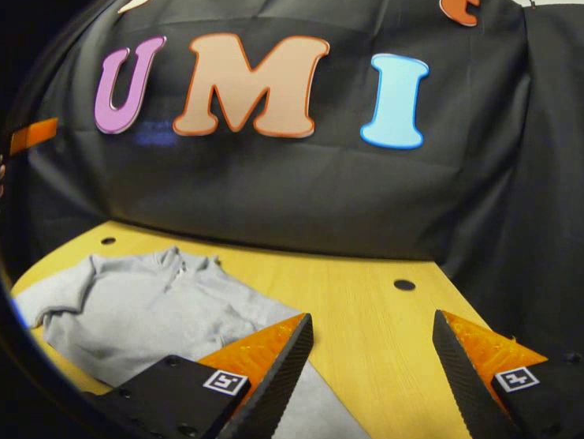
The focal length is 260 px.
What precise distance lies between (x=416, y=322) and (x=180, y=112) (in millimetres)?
794

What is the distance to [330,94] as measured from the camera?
57.5cm

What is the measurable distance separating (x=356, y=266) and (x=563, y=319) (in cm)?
63.6

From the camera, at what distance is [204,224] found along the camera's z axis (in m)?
0.70

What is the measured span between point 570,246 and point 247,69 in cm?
102.2

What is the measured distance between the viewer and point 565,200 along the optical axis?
375 millimetres

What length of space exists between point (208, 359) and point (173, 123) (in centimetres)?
69.0

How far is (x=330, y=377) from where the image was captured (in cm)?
29.7

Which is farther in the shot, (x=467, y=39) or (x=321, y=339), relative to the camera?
(x=467, y=39)

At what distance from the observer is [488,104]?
51.0cm

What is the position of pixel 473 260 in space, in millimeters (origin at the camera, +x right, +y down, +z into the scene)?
(558, 156, 638)

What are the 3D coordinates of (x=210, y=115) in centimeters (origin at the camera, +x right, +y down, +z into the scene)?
(-23.6, -29.5, 59.5)

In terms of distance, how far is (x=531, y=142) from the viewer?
0.48 m

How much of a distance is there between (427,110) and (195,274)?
746mm

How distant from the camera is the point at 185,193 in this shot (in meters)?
0.68

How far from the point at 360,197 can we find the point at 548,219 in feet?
1.84

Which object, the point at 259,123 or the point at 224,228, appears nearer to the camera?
the point at 259,123

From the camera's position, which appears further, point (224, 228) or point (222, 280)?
point (224, 228)

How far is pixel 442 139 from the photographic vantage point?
56.6 cm

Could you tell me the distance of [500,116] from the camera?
52.0 cm

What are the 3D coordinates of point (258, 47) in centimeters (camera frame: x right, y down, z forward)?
(-13.5, -50.3, 53.0)
